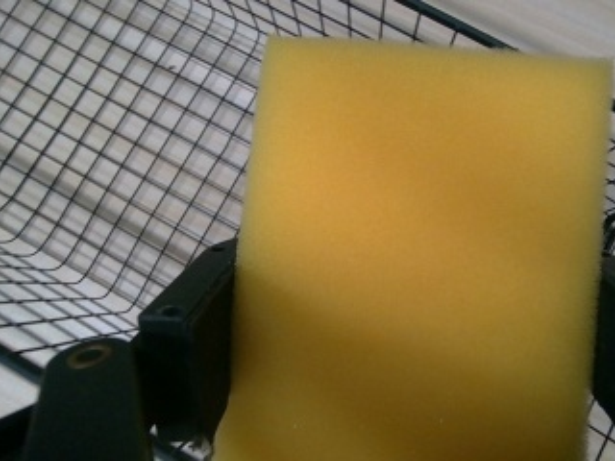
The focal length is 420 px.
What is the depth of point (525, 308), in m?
0.076
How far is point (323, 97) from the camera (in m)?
0.078
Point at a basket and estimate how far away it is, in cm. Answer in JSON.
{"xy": [98, 145], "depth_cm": 20.0}
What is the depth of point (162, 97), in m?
0.202
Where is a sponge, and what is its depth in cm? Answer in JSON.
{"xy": [423, 250], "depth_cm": 7.7}
